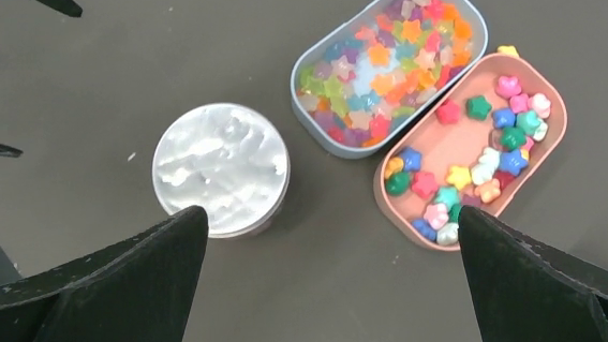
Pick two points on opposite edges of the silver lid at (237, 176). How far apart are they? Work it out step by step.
Real size: about 8.5 cm
Endpoints: (163, 135), (281, 200)
Size in pixels = sqrt((281 - 163)^2 + (200 - 135)^2) = 135 px
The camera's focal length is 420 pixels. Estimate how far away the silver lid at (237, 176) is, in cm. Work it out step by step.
Depth = focal length * real size / size in pixels = 420 * 8.5 / 135 = 26.4 cm
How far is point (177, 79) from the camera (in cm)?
37.6
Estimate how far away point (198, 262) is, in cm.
14.0
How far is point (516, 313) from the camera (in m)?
0.10
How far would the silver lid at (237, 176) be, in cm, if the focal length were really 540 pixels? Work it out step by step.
Depth = focal length * real size / size in pixels = 540 * 8.5 / 135 = 34.0 cm
